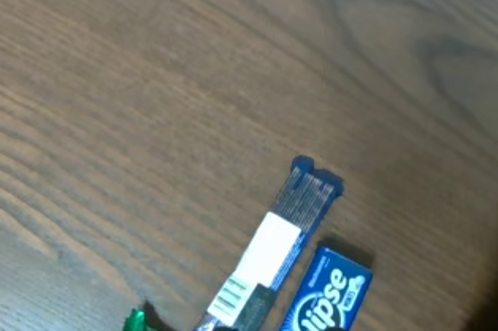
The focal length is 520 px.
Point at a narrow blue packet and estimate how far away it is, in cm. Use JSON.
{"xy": [337, 281], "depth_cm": 31.6}
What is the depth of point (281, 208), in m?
0.328
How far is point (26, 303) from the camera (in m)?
0.312
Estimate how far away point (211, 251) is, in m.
0.333
